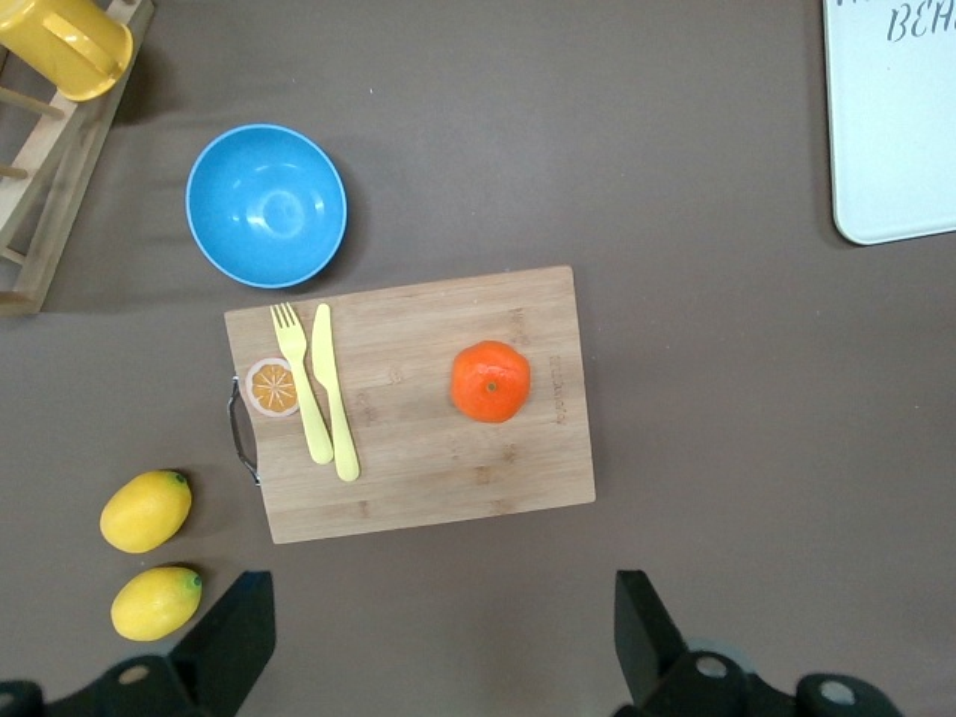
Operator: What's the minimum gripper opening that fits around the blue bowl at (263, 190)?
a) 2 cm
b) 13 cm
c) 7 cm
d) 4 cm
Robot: b
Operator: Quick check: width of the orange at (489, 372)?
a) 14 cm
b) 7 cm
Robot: b
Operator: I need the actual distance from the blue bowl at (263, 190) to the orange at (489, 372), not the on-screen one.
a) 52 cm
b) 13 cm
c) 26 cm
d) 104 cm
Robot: c
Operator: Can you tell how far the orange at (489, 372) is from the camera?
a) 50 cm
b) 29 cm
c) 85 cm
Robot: a
